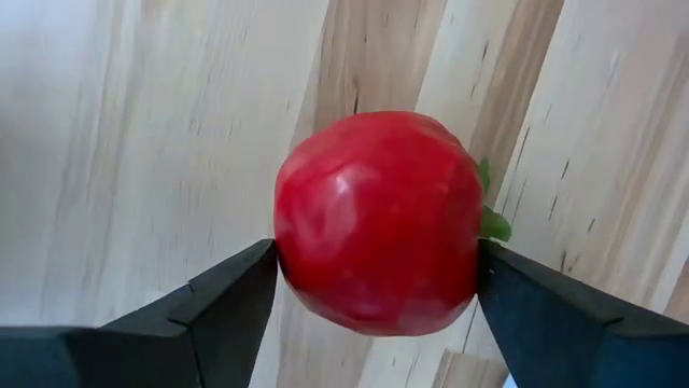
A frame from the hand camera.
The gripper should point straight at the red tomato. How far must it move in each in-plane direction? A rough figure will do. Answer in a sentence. Jog 0 cm to the left and 2 cm up.
